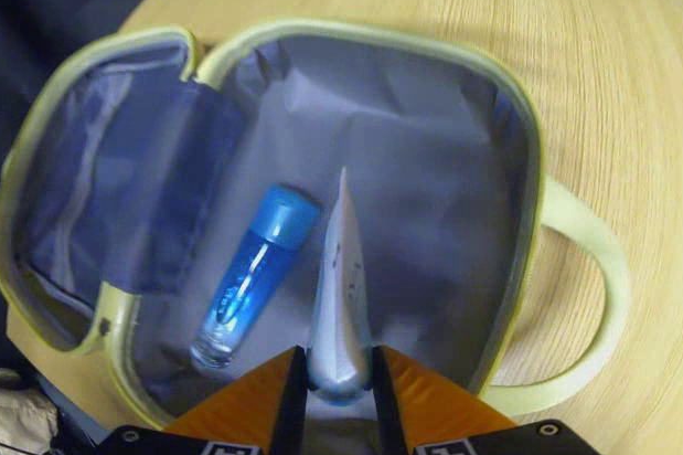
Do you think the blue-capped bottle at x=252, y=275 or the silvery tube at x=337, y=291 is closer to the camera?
The silvery tube is nearer.

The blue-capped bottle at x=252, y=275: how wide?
Probably around 0.034 meters.

